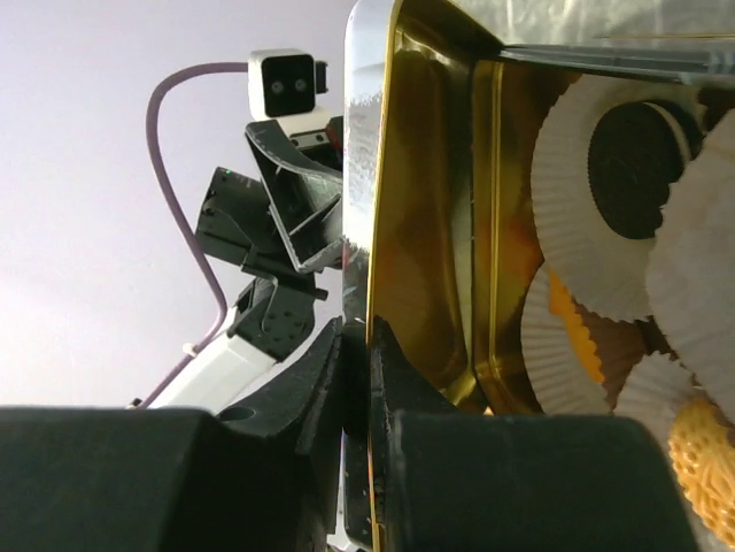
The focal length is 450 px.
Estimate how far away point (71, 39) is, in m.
0.630
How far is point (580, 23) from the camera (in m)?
0.187
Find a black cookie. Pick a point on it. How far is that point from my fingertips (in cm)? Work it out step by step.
Where the fingertips would meet: pixel (359, 329), depth ≈ 14.9 cm
Black cookie: pixel (636, 158), depth ≈ 16.4 cm
Forward = object depth - fingertip depth = 16.4 - 14.9 = 1.5 cm
Right of the fingertips ≈ 10.1 cm
Down from the fingertips ≈ -6.1 cm
Straight-line distance = sqrt(forward^2 + right^2 + down^2) = sqrt(1.5^2 + 10.1^2 + (-6.1)^2) = 11.9 cm
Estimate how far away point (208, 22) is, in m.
0.649
